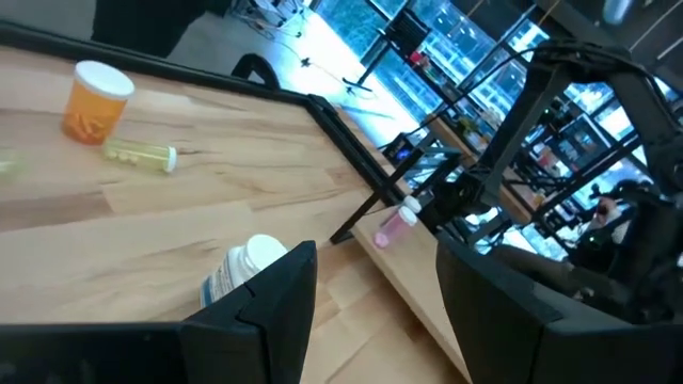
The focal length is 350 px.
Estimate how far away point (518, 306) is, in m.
0.064
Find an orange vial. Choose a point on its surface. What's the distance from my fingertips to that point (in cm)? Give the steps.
Where the fingertips would meet: pixel (377, 255), depth ~ 11.0 cm
Orange vial: pixel (102, 89), depth ~ 29.7 cm
Forward = object depth - fingertip depth = 29.7 - 11.0 = 18.7 cm
Right of the fingertips ~ -22.0 cm
Down from the fingertips ~ -11.1 cm
Straight-line distance = sqrt(forward**2 + right**2 + down**2) = sqrt(18.7**2 + (-22.0)**2 + (-11.1)**2) = 30.9 cm
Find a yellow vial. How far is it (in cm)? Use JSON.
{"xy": [136, 154], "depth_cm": 34.6}
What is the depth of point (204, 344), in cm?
4.0
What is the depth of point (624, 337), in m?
0.042
